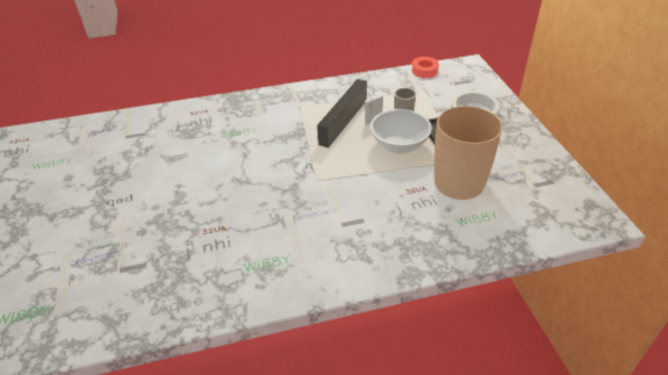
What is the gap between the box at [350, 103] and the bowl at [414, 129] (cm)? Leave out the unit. 6.0
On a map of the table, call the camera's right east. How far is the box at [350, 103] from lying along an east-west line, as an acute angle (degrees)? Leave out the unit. 64
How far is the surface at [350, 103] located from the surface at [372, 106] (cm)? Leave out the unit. 4.2
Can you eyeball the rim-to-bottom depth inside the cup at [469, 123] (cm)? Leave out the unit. 12.0
